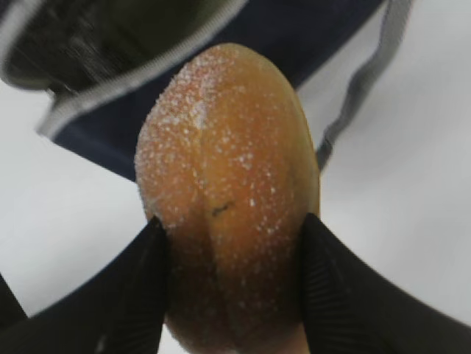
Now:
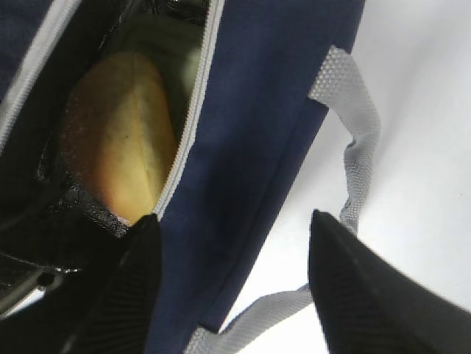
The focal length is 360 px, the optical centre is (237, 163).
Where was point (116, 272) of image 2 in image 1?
on the gripper
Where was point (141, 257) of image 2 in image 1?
on the gripper
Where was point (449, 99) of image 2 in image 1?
[438, 105]
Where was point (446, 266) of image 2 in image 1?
[389, 232]
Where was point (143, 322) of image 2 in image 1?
on the gripper
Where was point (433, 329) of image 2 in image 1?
on the gripper
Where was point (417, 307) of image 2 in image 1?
on the gripper
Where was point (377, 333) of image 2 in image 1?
on the gripper
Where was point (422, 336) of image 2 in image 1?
on the gripper
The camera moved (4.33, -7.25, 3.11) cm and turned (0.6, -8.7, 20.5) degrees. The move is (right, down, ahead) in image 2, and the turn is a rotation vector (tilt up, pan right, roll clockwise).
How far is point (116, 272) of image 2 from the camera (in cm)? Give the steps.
Match in image 1: it moves with the camera, so can't triangulate
Depth ≈ 8.3 cm
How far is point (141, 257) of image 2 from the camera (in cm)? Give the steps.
Match in image 1: it moves with the camera, so can't triangulate
Depth ≈ 9.6 cm
